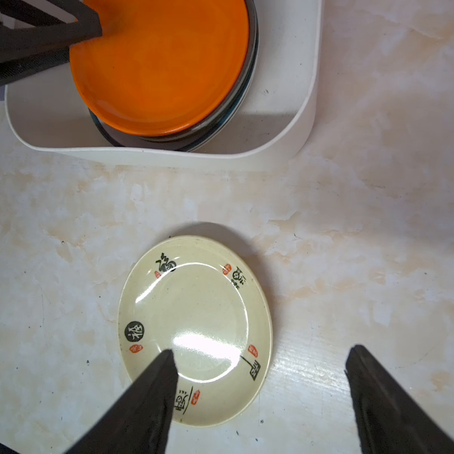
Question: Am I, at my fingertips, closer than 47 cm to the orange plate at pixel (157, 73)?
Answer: Yes

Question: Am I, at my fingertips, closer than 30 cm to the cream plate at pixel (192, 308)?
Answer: Yes

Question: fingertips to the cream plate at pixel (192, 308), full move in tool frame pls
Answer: 6.4 cm left, then 9.3 cm down, then 11.8 cm forward

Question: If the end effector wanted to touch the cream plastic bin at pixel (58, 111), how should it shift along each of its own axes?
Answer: 19.2 cm left, then 6.2 cm up, then 20.1 cm forward

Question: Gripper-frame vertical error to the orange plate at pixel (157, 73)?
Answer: 9.2 cm up

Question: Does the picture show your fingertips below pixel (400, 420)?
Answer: No

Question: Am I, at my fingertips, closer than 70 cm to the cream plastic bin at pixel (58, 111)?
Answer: Yes

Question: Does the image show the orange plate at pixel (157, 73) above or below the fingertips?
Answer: Above

